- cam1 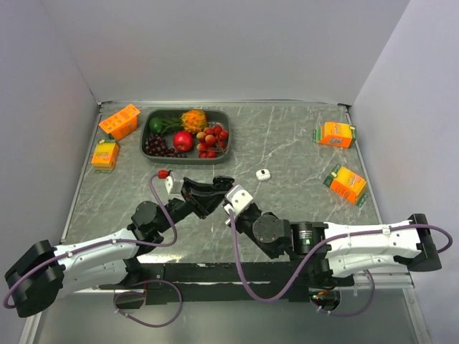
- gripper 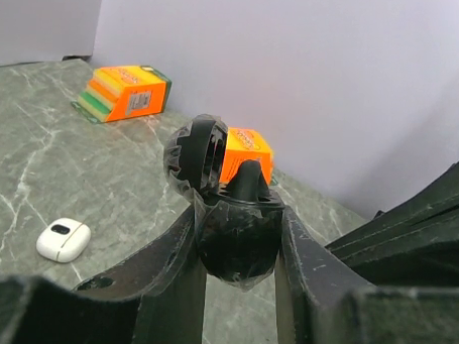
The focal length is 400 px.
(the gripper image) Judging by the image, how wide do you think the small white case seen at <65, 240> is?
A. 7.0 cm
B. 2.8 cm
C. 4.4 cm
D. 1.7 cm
C.
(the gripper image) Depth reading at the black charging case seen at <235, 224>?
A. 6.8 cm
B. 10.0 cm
B.
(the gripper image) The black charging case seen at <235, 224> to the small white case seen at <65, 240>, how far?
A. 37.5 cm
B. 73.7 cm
A.
